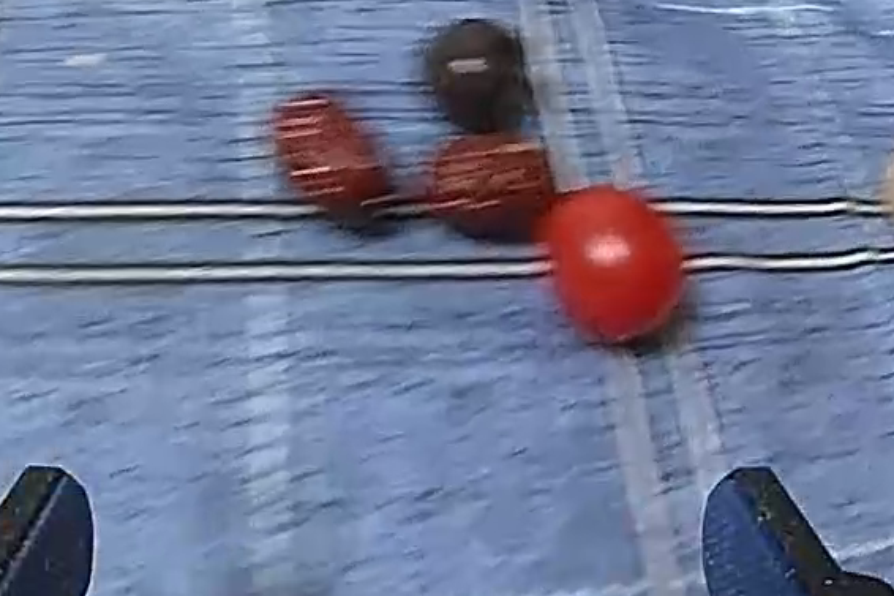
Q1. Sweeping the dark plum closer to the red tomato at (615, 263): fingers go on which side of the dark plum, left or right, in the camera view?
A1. Left.

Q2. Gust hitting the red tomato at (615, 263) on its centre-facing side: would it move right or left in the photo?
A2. Right.

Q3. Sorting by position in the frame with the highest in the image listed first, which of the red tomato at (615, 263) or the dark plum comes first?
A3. The dark plum.

